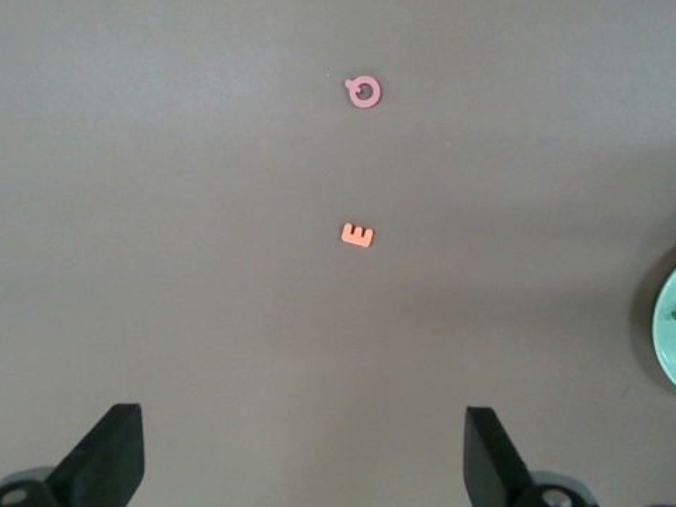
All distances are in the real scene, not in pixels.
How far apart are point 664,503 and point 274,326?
1.662 ft

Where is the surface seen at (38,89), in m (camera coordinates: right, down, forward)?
(-0.329, -0.180, 0.589)

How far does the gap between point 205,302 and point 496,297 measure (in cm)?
33.0

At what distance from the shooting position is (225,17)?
0.566 metres

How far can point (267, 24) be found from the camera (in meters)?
0.565

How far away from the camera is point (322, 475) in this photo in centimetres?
66.9

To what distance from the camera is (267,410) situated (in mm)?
655

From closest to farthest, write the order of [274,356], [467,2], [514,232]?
[467,2], [514,232], [274,356]

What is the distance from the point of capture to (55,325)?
0.646m

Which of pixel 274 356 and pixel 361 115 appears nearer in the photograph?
pixel 361 115

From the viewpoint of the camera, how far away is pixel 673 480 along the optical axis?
650mm

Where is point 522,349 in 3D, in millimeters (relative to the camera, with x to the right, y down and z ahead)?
(210, 109, 625)

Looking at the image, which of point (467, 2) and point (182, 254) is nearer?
point (467, 2)

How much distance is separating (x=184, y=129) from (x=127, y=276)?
18.1 centimetres

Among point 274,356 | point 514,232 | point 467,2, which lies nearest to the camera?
point 467,2

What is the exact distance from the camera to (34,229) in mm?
622

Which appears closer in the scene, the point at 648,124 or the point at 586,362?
the point at 648,124

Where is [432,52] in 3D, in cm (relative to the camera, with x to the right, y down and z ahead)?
(9.9, -21.0, 56.4)

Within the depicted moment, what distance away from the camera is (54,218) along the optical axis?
619 mm

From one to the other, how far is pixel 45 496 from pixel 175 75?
21.39 inches

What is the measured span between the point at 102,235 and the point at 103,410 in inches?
8.48

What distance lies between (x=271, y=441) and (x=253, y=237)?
0.812ft

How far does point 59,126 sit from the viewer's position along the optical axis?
1.958ft
